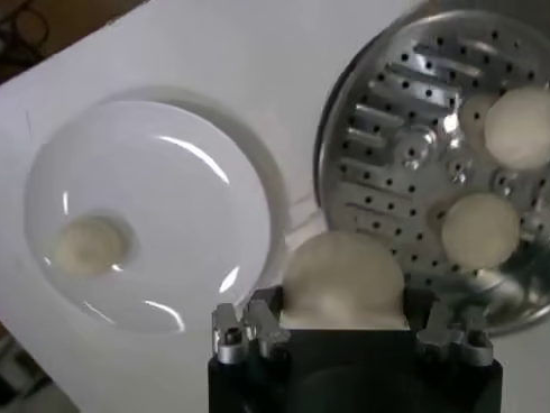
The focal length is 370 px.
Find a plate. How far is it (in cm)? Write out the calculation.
Location: (139, 165)
Edges: (25, 216), (269, 216)
Size in pixels = 269 - 25 = 244 px
Physical size ≈ 32.4 cm
Depth = focal length × physical size / size in pixels = 370 × 32.4 / 244 = 49.1 cm
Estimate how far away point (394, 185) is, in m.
0.371
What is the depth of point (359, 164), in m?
0.363
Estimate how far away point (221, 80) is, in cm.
46.8
